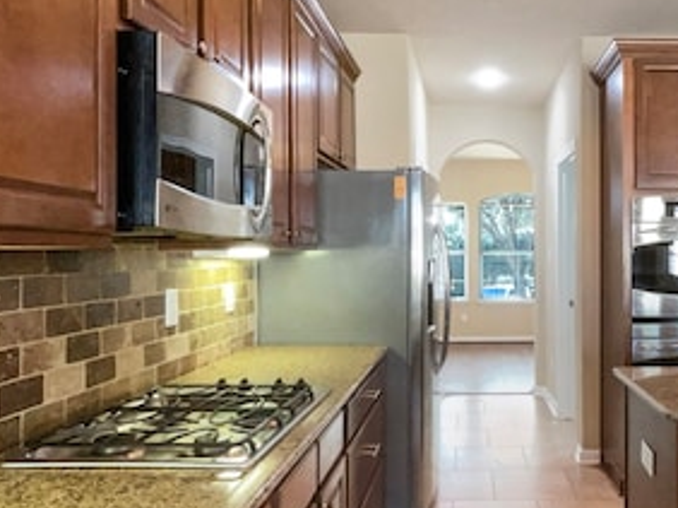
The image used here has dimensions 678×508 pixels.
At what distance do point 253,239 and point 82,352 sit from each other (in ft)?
1.70

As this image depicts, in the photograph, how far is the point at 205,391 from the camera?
7.16 ft

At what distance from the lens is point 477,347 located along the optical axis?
896 centimetres

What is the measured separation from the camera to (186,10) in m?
1.74

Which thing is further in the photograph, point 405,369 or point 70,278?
point 405,369

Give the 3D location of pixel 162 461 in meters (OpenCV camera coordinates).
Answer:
(-0.34, 0.42, 1.52)

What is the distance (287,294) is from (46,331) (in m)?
1.54

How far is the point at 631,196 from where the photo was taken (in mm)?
3367

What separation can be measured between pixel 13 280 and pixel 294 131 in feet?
4.27

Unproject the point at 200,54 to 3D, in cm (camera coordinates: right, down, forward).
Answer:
(-32, -50, 181)

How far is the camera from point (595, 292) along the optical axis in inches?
158

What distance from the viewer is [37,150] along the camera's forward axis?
1210mm

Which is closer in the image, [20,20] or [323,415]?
[20,20]

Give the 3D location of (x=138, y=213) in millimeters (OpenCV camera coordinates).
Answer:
(-368, -81, 1442)

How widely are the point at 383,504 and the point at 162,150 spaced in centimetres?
226

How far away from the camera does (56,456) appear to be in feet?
5.19

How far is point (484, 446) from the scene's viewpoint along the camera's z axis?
4507 millimetres

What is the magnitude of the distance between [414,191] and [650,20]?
1835mm

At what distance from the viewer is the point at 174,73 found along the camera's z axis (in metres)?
1.51

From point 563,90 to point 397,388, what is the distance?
273cm

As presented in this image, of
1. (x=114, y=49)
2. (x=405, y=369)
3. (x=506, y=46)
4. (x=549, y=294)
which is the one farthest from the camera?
(x=549, y=294)

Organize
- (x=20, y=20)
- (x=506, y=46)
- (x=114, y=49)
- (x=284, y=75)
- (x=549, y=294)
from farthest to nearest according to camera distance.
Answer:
(x=549, y=294), (x=506, y=46), (x=284, y=75), (x=114, y=49), (x=20, y=20)

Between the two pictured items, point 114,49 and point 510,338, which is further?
point 510,338
